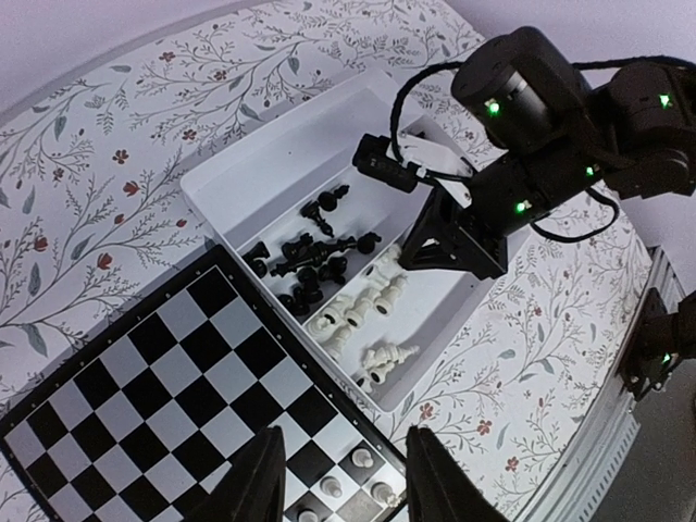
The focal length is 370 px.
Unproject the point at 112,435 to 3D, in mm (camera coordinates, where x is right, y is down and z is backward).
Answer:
(-183, 141, -229)

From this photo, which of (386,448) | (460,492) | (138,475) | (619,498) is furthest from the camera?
(619,498)

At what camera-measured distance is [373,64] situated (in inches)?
17.43

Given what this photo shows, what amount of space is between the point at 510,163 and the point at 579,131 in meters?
0.064

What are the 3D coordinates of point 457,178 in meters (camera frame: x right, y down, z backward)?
(0.081, -0.056, -0.257)

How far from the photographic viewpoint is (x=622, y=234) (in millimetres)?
506

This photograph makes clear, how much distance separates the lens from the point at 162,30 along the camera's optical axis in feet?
1.228

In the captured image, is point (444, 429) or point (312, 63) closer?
point (444, 429)

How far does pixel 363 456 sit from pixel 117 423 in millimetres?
202

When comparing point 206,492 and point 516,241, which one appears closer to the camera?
point 206,492

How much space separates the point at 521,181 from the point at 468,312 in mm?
158

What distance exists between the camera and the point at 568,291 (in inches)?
16.70

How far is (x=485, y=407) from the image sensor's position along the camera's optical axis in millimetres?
344

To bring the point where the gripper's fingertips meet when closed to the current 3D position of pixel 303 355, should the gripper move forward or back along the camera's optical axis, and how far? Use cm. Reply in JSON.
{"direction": "forward", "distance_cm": 20.2}

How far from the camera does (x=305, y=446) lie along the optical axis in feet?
0.892

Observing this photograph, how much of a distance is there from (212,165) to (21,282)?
21.6 cm

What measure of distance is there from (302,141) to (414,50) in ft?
0.837

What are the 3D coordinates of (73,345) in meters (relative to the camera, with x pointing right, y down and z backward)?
(-0.233, 0.077, -0.253)

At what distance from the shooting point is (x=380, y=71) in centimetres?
42.8

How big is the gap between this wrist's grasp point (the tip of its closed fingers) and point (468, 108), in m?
0.195

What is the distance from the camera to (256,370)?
0.280 metres

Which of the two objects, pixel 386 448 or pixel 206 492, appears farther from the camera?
pixel 386 448

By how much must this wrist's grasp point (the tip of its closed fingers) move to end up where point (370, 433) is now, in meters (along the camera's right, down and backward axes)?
(0.021, 0.099, -0.196)

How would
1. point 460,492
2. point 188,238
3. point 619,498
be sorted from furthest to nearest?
point 619,498
point 188,238
point 460,492

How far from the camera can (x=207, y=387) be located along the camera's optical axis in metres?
0.265

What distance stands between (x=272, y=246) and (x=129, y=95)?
9.41 inches

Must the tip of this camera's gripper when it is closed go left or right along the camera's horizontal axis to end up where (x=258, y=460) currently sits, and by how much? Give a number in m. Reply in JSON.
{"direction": "left", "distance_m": 0.020}
